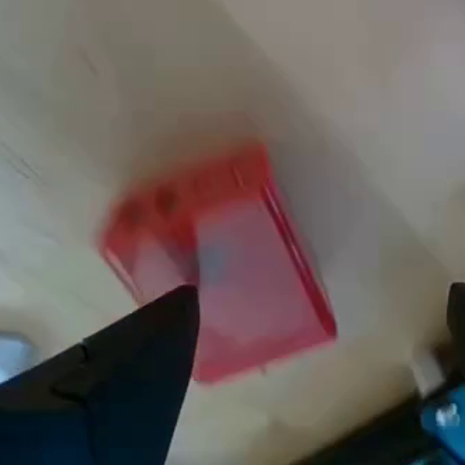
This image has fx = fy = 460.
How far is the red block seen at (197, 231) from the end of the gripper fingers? 37 millimeters
